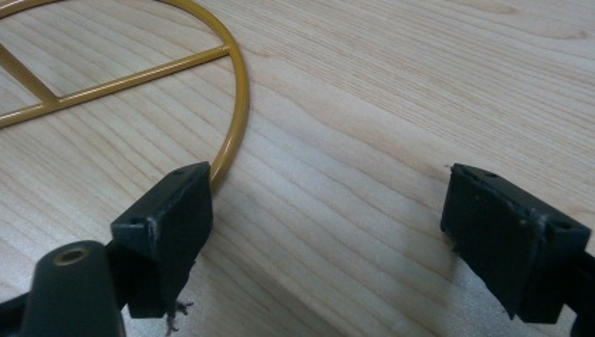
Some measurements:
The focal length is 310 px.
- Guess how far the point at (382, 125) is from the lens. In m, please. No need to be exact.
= 0.13
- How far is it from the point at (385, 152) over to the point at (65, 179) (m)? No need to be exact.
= 0.13
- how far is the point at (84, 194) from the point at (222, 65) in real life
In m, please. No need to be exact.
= 0.08
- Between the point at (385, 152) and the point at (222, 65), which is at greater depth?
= point at (222, 65)
